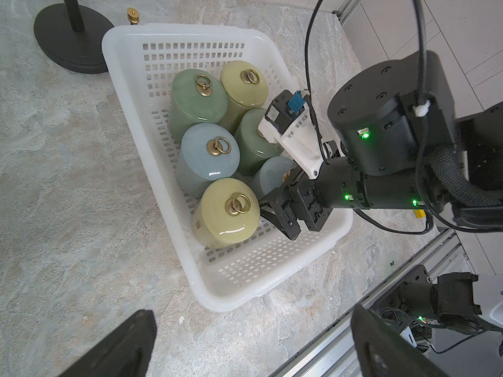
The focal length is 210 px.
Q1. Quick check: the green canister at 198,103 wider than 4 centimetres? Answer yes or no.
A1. Yes

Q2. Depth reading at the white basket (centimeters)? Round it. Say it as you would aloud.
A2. Twenty-nine centimetres

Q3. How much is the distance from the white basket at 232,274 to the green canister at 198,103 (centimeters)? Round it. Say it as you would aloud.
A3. Twenty-two centimetres

